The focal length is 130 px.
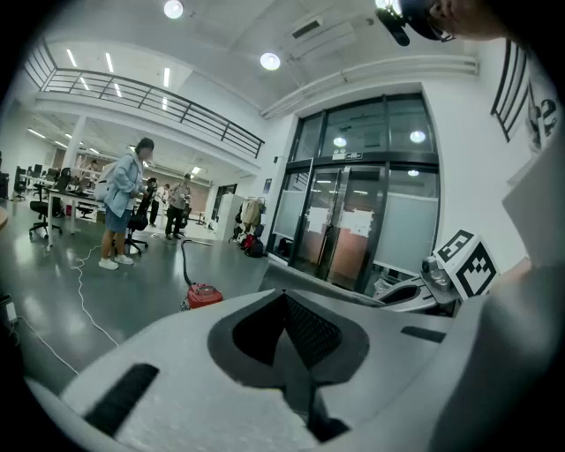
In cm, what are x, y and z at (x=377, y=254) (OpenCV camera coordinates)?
(162.1, 51.2, 196.6)

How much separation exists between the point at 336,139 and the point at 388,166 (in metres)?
1.61

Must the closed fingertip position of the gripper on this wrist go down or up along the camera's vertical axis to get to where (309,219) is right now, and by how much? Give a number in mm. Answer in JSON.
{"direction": "up", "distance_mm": 180}

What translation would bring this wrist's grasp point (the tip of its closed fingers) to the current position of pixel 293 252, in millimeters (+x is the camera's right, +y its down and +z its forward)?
(260, 602, 3038)

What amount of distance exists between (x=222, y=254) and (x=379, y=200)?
131.35 inches

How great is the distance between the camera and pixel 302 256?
302.7cm

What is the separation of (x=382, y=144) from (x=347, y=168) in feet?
3.07

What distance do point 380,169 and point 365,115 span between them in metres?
1.72

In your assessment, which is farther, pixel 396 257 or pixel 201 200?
pixel 201 200

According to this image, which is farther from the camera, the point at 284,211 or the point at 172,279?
the point at 284,211

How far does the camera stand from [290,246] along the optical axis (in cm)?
341.6

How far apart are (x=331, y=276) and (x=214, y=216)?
708.5 cm

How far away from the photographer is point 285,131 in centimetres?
371.6

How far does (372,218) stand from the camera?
82.32 inches

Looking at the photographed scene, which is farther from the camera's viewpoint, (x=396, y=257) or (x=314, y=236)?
(x=314, y=236)

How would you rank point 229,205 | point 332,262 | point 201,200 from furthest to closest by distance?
1. point 201,200
2. point 229,205
3. point 332,262

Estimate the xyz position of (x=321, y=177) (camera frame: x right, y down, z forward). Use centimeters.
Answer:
(92.9, -113.1, 297.4)

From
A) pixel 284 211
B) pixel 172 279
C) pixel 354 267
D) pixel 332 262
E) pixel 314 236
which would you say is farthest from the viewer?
pixel 284 211

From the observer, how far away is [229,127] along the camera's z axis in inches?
139.44

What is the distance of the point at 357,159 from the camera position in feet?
7.62

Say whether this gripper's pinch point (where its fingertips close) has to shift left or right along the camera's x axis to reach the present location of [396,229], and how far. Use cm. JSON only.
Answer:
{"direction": "right", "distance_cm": 188.8}

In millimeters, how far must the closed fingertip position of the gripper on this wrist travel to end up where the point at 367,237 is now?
2504

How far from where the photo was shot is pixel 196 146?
2.91 m

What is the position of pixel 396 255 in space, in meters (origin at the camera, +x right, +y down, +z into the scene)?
(1.865, 0.503, 1.751)

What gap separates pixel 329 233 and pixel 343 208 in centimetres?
57.6

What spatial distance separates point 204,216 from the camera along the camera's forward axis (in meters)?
7.57

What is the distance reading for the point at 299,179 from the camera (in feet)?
11.61
